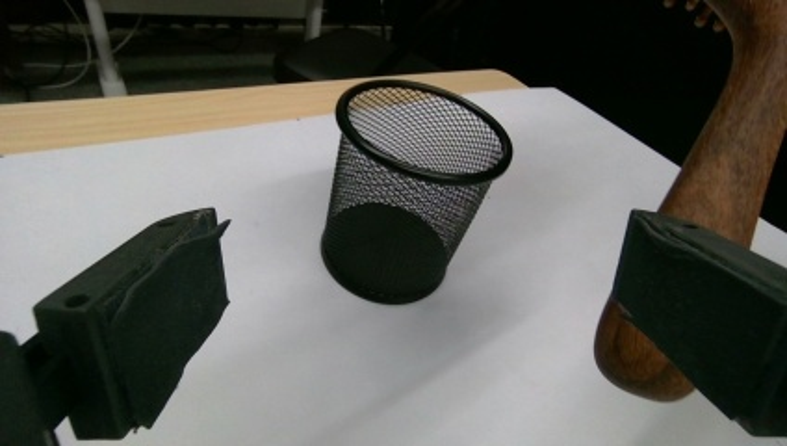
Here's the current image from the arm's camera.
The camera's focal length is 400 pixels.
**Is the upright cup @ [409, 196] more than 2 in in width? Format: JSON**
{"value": true}

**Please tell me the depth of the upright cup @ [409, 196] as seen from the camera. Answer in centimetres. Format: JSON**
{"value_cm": 18.2}

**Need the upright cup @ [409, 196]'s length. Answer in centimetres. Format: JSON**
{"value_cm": 12.7}

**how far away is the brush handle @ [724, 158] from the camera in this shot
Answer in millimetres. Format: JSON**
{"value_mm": 114}

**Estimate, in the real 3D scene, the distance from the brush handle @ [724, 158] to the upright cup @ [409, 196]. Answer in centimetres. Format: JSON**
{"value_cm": 11.1}

